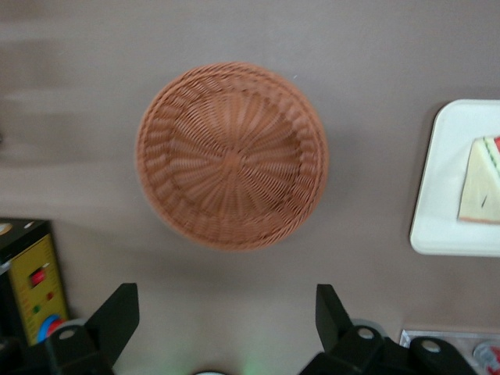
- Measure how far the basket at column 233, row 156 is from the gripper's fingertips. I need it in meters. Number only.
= 0.360
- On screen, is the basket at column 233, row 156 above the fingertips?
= yes
